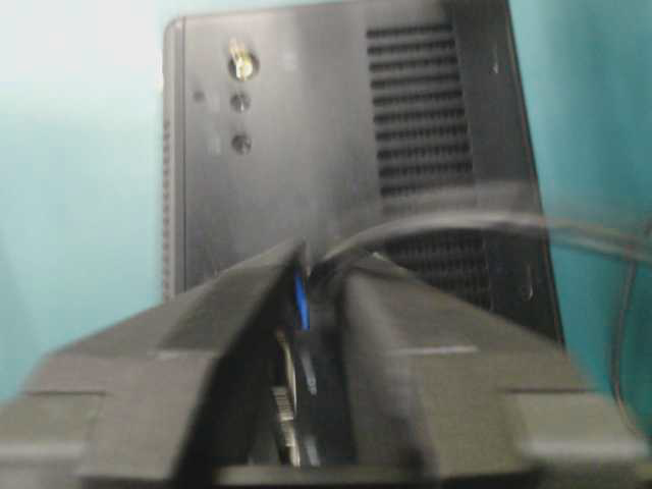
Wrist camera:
The scene depth at the spot at 40,67 is 40.7 cm.
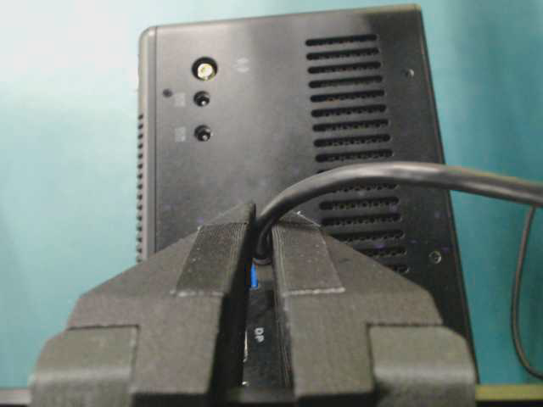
The scene depth at the spot at 18,18 is 41.7 cm.
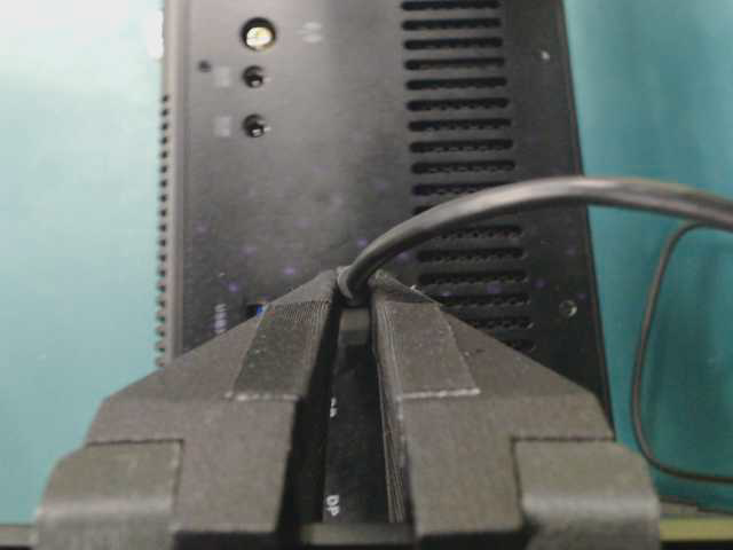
The scene depth at the spot at 613,532 is 7.2 cm.
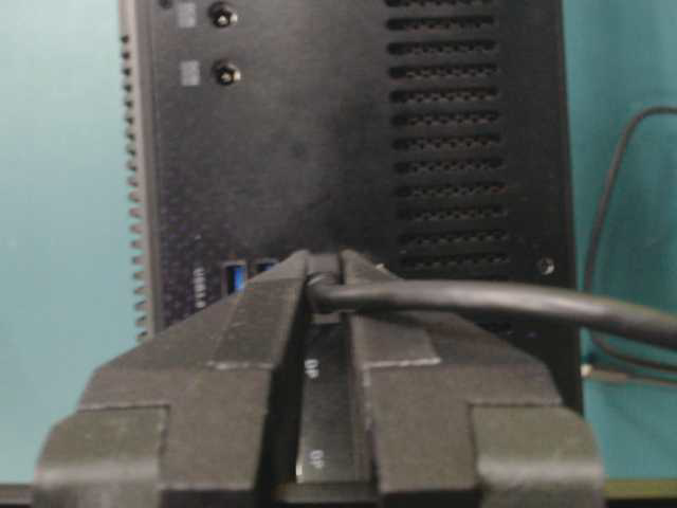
The scene depth at the spot at 142,150 is 17.2 cm.
